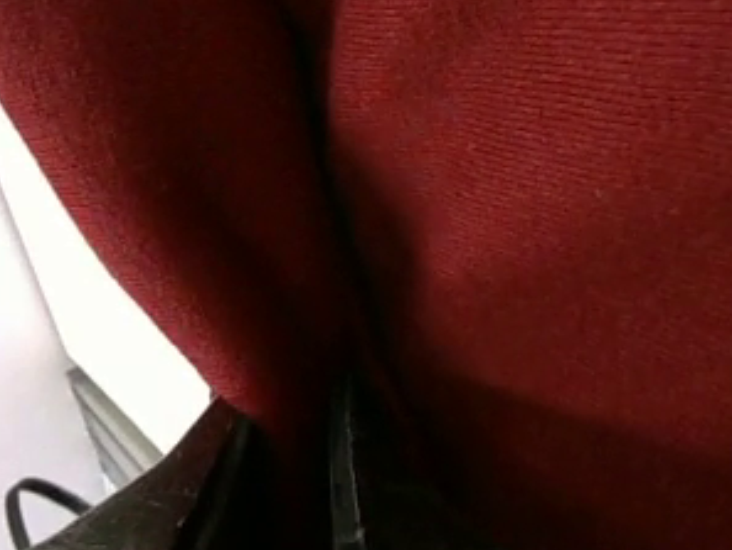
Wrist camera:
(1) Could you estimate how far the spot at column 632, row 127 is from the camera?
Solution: Roughly 7.4 cm from the viewpoint.
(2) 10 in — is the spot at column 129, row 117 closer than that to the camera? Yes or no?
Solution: yes
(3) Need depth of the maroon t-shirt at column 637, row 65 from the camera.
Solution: 7.1 cm, roughly.
